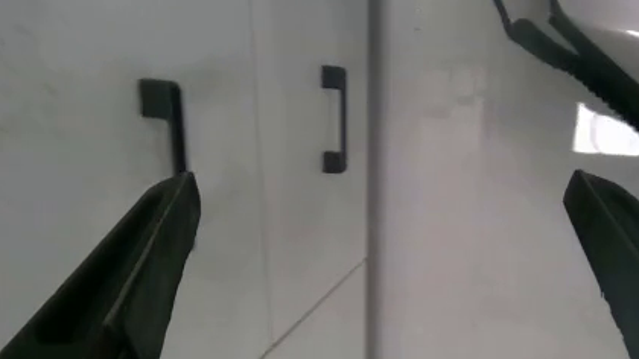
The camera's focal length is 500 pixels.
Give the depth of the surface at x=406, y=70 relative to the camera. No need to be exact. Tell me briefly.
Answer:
The surface at x=406, y=70 appears at a camera distance of 49 centimetres.
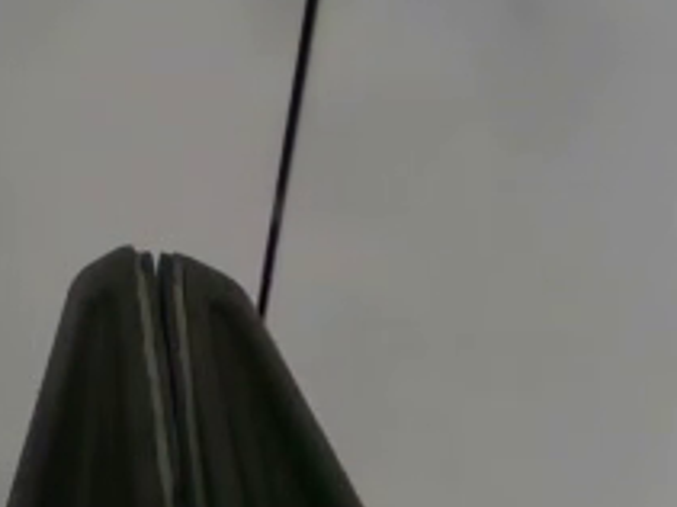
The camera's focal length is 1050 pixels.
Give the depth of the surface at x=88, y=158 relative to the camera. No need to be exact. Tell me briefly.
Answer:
The surface at x=88, y=158 appears at a camera distance of 39 centimetres.
